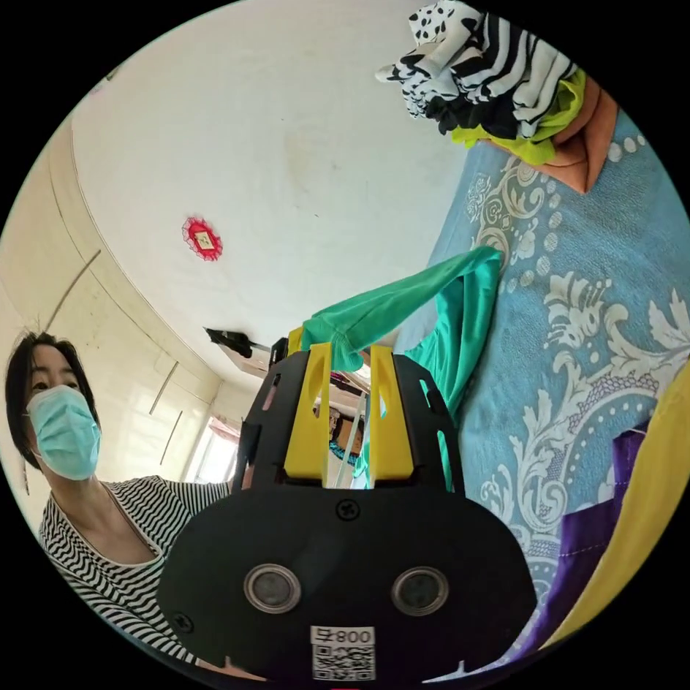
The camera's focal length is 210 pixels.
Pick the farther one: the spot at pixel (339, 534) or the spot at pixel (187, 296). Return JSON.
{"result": "spot at pixel (187, 296)"}
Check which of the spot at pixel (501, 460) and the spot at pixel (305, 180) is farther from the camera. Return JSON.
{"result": "spot at pixel (305, 180)"}
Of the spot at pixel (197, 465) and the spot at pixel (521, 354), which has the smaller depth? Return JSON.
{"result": "spot at pixel (521, 354)"}
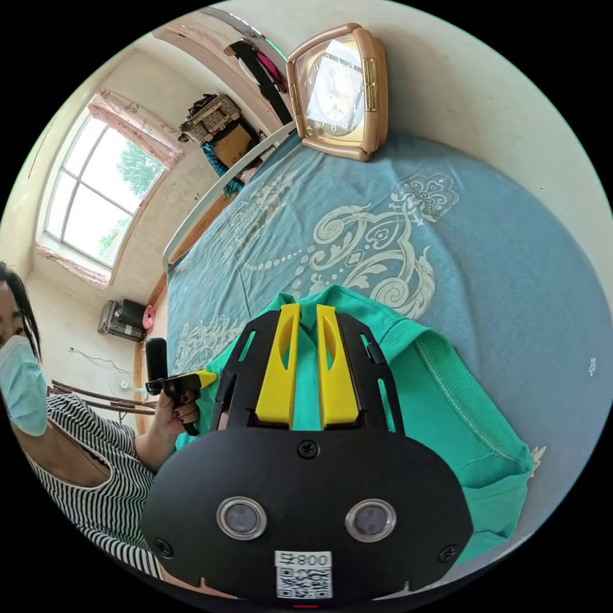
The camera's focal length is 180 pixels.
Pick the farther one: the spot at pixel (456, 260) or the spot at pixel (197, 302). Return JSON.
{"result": "spot at pixel (197, 302)"}
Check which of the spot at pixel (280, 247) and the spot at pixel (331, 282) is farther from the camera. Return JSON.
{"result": "spot at pixel (280, 247)"}
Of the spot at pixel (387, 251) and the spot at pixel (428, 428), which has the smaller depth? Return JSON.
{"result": "spot at pixel (428, 428)"}
